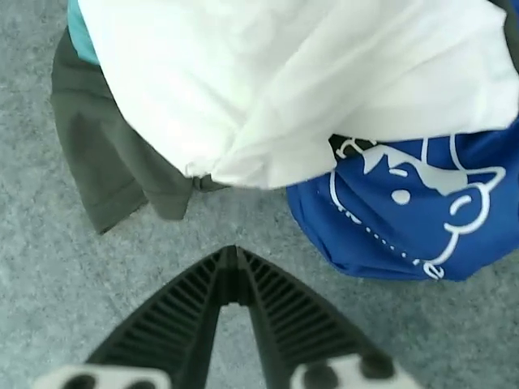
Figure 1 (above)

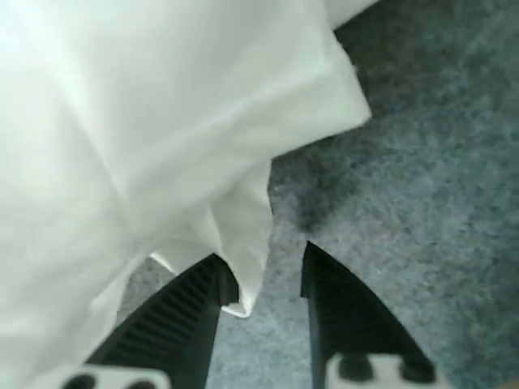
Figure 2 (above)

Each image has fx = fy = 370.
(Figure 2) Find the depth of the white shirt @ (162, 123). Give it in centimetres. 9.9 cm.
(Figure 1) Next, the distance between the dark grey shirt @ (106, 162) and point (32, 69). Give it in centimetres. 7.4 cm.
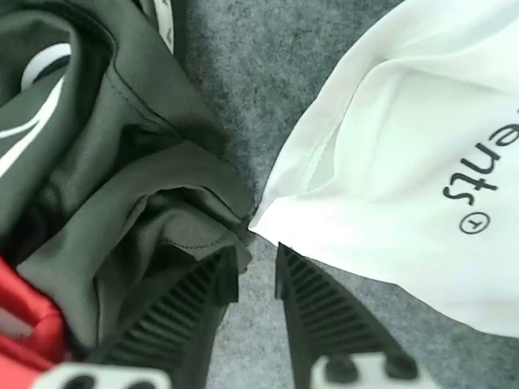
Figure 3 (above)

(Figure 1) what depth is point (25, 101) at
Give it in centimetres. 23.0 cm.
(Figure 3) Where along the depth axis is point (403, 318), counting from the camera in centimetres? 17.8 cm.
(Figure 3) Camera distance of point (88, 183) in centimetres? 11.8 cm.
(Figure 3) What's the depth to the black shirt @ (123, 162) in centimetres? 12.4 cm.
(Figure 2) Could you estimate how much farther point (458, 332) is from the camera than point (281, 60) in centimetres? 6.4 cm.
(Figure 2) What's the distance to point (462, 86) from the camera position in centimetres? 11.6 cm.
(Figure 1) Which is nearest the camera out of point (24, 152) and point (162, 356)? Point (162, 356).
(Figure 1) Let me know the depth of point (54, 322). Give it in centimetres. 25.6 cm.
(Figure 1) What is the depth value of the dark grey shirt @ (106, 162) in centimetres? 22.4 cm.
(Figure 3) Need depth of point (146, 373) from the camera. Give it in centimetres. 7.5 cm.
